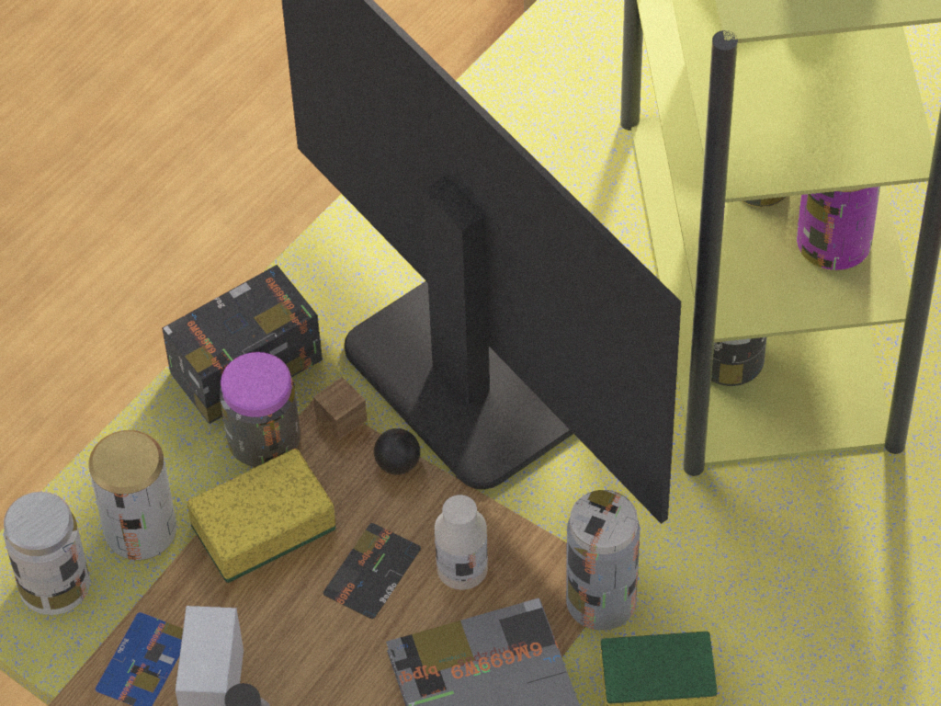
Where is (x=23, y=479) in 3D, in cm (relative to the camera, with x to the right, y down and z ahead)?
(-53.6, 15.2, 369.9)

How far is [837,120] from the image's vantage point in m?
2.534

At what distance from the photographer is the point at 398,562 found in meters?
2.772

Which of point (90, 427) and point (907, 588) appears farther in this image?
point (90, 427)

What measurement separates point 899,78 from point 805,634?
0.508 m

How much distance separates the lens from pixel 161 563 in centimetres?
277.9

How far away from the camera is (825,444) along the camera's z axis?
283.0 cm

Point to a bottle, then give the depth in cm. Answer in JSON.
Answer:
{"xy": [460, 543], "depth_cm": 269.5}

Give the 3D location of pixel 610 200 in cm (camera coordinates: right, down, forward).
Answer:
(13.6, -14.8, 299.9)

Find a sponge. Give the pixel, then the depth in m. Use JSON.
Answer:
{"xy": [659, 670], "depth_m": 2.672}

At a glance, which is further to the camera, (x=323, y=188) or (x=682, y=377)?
(x=323, y=188)

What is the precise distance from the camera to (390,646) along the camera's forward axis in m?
2.705

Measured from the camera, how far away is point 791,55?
257.4 centimetres

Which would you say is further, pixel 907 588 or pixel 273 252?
pixel 273 252

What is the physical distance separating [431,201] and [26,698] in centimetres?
112.8

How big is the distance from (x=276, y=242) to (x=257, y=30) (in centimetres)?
35.0

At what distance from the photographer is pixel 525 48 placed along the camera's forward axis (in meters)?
3.109

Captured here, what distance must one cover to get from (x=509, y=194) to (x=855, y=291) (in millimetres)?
330

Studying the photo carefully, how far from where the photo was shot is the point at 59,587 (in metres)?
2.710
